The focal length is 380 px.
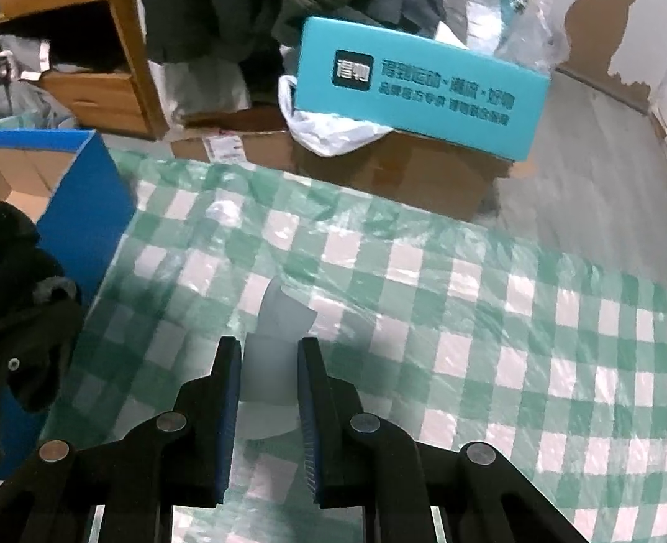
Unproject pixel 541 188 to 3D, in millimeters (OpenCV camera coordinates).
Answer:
(571, -210, 909)

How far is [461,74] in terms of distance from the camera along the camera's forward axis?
1.419 ft

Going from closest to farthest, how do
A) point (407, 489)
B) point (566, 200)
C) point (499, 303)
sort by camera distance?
point (407, 489) → point (499, 303) → point (566, 200)

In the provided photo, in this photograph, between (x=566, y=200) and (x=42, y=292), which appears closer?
(x=42, y=292)

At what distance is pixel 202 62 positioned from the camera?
2.253 ft

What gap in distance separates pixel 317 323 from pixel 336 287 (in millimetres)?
37

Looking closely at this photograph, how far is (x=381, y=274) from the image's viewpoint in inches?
13.45

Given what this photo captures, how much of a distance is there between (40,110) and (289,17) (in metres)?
0.770

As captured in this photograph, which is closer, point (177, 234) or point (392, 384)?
point (392, 384)

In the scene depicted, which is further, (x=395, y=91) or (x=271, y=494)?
(x=395, y=91)

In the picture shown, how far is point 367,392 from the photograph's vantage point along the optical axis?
11.79 inches

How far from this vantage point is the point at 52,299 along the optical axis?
111mm

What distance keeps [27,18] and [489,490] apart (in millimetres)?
1286

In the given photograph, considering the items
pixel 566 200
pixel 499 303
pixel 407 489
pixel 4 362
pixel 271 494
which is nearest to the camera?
pixel 407 489

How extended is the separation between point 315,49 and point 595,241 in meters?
0.857

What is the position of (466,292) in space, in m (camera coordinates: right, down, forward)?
(0.123, 0.020, 0.338)

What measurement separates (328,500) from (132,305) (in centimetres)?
29.0

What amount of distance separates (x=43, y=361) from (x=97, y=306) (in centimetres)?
22.5

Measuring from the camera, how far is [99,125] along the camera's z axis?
851mm

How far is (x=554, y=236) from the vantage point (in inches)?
33.14

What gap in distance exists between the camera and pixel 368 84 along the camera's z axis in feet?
1.517

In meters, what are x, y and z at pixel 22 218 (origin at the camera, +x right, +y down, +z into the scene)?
(-0.138, -0.023, 0.129)

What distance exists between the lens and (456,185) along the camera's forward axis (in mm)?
610
